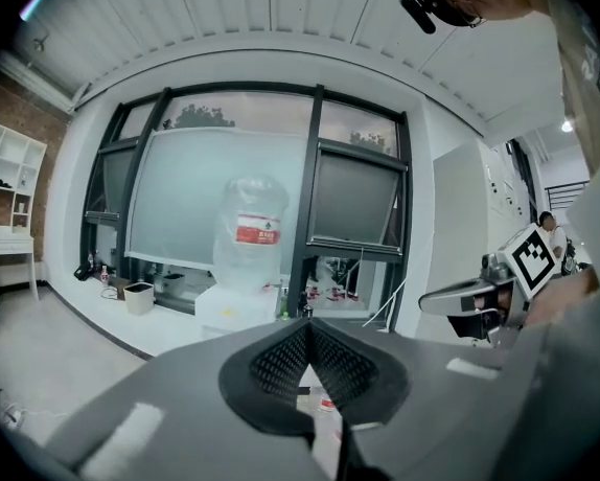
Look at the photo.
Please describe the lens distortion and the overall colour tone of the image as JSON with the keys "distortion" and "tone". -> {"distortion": "strong fisheye curvature", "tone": "cool and muted"}
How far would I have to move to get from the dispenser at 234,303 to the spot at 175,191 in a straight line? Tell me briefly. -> Estimated: 1253 mm.
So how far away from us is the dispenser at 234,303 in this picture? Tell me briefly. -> Depth: 522 mm.
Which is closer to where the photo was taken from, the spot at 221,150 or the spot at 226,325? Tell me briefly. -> The spot at 226,325 is in front.
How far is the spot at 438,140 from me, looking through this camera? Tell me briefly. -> 938 mm from the camera.
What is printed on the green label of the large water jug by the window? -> The label on the large water jug is red and white rather than green, and its print is too small to read reliably.
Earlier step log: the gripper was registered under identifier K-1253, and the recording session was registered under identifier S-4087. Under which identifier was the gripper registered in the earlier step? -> Identifier K-1253.
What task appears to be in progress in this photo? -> A person appears to be using hand-held grippers to handle something between the jaws, although the exact task is unclear.
